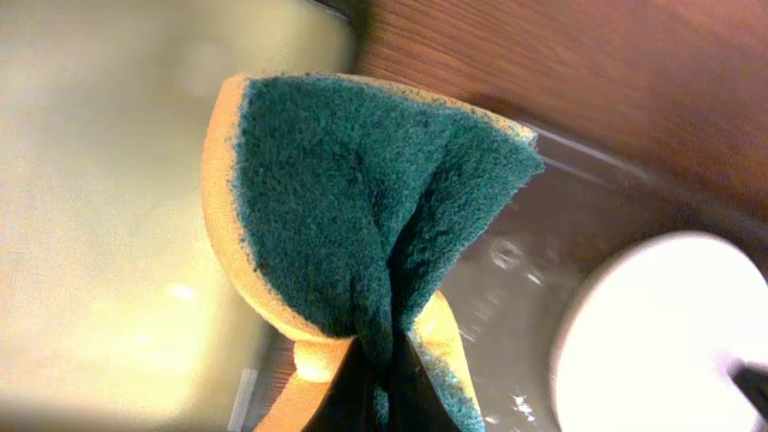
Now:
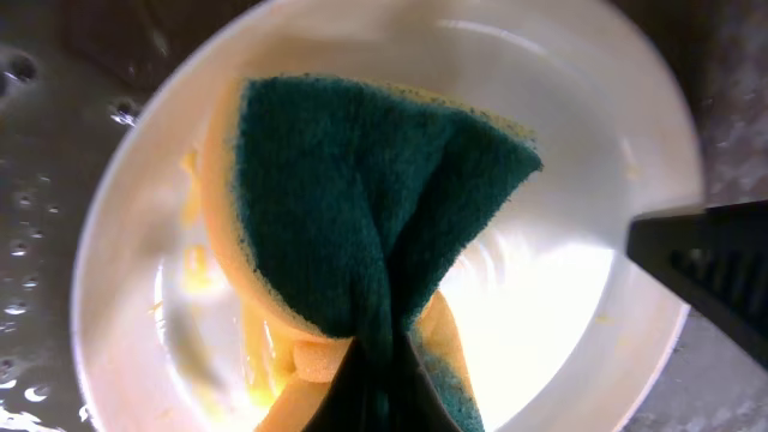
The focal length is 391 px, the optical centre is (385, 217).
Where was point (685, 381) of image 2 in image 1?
out of view
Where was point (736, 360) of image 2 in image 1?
out of view
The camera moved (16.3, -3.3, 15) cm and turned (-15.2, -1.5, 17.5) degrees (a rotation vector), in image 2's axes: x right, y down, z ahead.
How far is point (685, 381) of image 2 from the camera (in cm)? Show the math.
In image 1: out of view, so can't triangulate
Estimated depth ≈ 19.1 cm
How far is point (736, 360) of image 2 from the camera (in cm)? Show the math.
In image 1: out of view, so can't triangulate
Estimated depth ≈ 19.8 cm
